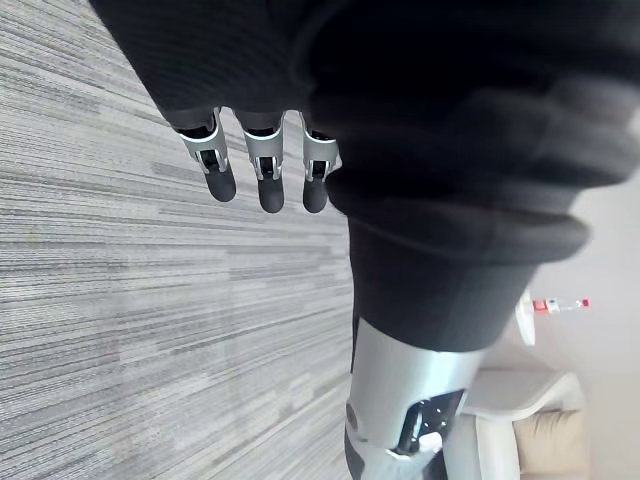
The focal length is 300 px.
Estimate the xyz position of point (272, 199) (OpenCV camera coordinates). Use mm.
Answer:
(-32, -29, 173)

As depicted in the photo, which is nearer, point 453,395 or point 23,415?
point 453,395

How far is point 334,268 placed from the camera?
3.799 feet

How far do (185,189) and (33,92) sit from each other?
0.936 ft

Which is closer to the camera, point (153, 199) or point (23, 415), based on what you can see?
point (23, 415)

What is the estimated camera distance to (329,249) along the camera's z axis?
115.2cm

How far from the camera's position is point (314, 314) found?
3.324 ft

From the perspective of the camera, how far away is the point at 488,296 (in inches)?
2.83

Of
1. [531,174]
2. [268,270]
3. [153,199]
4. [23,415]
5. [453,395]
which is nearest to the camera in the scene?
[531,174]

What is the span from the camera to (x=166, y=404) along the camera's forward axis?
1.958ft

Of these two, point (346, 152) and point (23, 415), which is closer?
point (346, 152)

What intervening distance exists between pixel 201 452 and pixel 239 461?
115 millimetres

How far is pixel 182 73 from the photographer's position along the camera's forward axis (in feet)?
0.23

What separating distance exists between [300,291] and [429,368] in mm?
913

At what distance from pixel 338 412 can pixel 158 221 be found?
0.84 meters

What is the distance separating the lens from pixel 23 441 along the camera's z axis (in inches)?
16.74

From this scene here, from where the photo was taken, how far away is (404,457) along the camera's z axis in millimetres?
88

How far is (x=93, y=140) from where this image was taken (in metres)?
0.56

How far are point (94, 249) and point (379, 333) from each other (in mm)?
627

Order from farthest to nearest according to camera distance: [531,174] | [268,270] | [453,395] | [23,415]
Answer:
1. [268,270]
2. [23,415]
3. [453,395]
4. [531,174]

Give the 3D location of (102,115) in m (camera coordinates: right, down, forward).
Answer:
(-0.427, -0.257, 0.572)

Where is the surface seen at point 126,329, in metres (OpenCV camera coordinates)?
(-0.372, 0.146, 0.560)

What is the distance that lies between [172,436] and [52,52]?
29.06 inches
